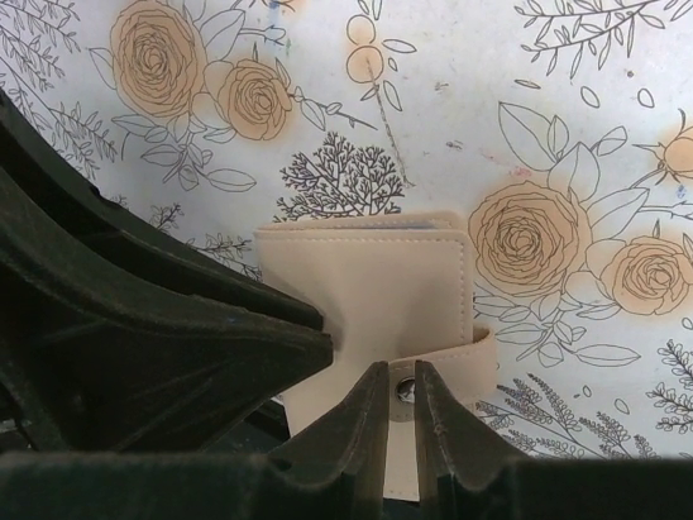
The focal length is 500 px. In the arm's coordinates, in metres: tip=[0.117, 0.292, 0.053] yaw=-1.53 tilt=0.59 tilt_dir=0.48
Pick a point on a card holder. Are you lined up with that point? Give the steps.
Card holder: at (368, 285)
Spot straight below the gripper: (410, 360)
Error right in the image ≈ -0.017 m
Error up in the image ≈ 0.020 m
Image right, in the arm's axes = (cos(yaw), sin(yaw)) = (cos(-1.53), sin(-1.53)) = (0.041, -0.999)
Image up, in the arm's axes = (-sin(yaw), cos(yaw)) = (0.999, 0.041)
Move = error right × image right + error up × image up = -0.017 × (0.041, -0.999) + 0.020 × (0.999, 0.041) = (0.019, 0.018) m
New position = tip + move = (0.117, 0.292) + (0.019, 0.018) = (0.136, 0.310) m
Distance to move = √(0.019² + 0.018²) = 0.026 m
Lined up (within 0.02 m)? 0.026 ≥ 0.02, so no
